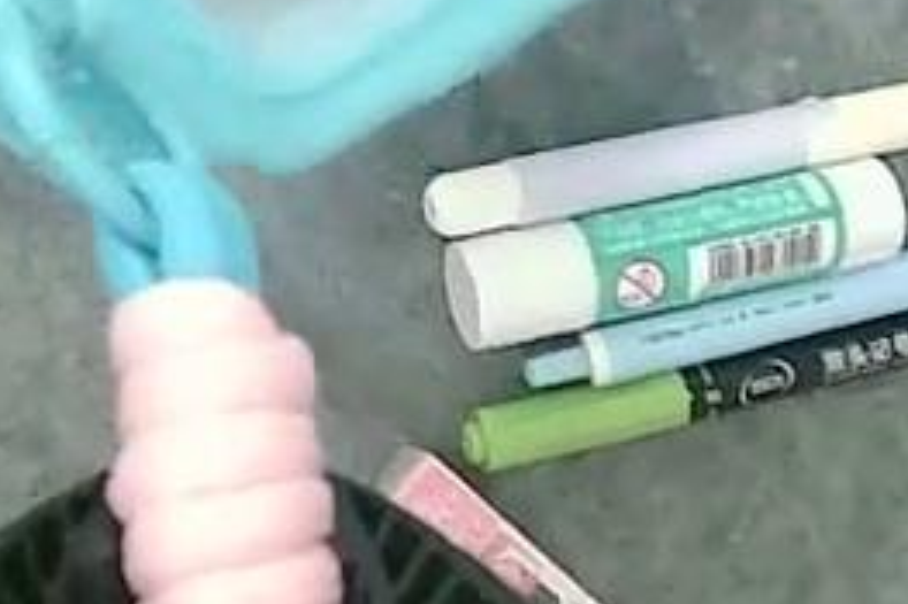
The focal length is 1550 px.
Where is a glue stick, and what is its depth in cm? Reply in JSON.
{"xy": [678, 260], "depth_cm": 27.2}
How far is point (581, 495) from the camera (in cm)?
28.5
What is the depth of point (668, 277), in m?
0.27
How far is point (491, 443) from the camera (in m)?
0.27
